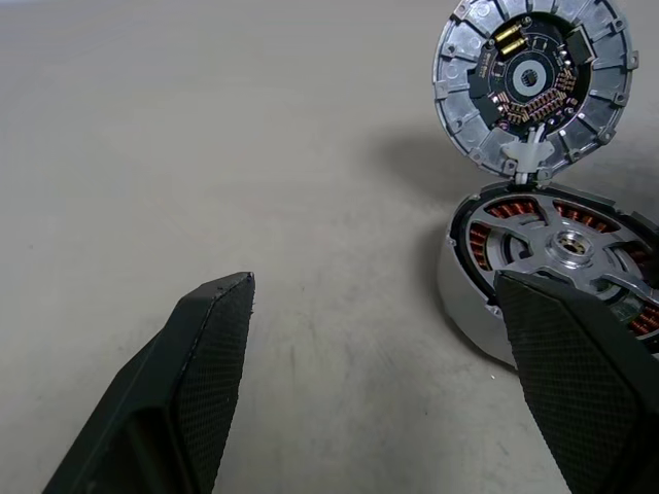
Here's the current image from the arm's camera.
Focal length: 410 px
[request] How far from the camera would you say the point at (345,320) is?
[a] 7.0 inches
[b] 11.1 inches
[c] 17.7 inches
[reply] [a] 7.0 inches
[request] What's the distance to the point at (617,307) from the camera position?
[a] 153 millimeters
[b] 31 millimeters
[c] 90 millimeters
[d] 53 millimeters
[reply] [a] 153 millimeters
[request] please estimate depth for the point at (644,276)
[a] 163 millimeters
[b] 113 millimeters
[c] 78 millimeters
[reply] [a] 163 millimeters
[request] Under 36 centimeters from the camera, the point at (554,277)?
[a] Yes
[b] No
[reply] [a] Yes
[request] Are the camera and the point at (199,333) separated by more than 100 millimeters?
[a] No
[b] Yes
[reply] [a] No
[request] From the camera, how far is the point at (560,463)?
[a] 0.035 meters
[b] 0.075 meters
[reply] [b] 0.075 meters
